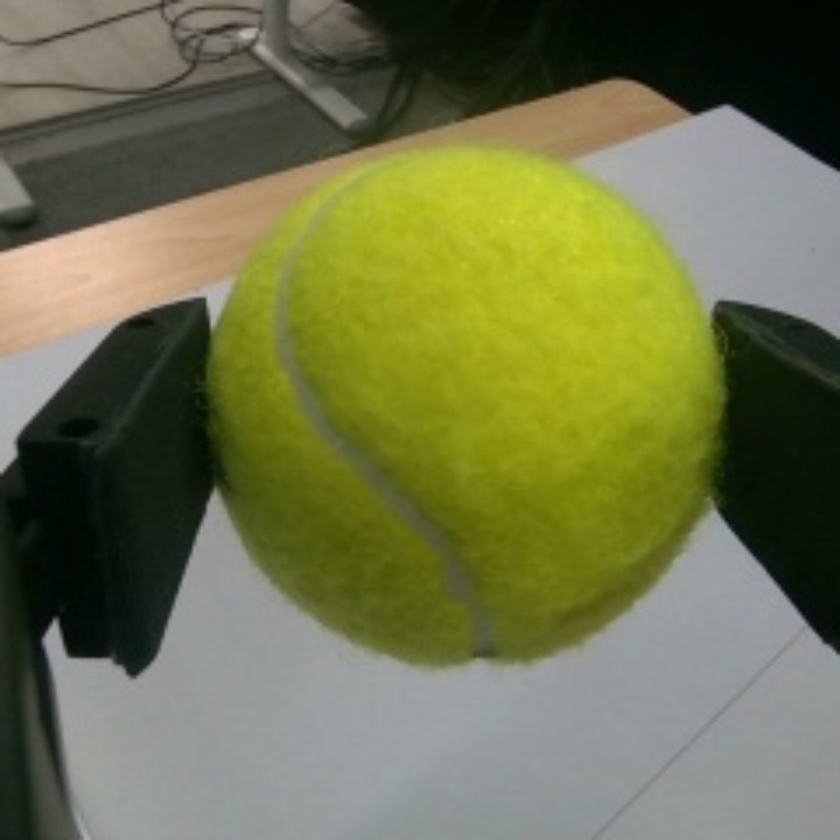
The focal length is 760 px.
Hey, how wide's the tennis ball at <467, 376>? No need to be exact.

7 centimetres

